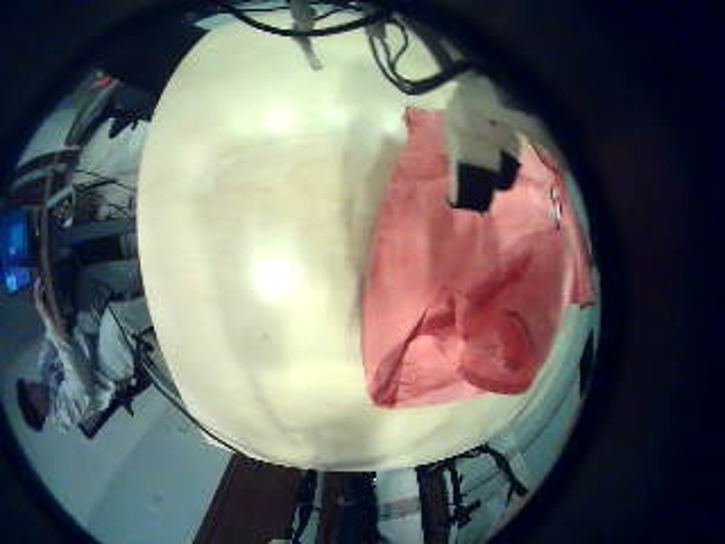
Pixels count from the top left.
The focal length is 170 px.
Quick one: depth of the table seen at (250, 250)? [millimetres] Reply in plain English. The z-distance from the camera to the table seen at (250, 250) is 107 mm.
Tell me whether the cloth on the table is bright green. No, it's pinkish red.
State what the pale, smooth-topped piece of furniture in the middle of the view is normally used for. It is a table, used for placing things on and working at.
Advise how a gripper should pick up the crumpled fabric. Pinch a raised fold and lift gently.
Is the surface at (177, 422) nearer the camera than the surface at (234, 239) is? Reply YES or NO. NO.
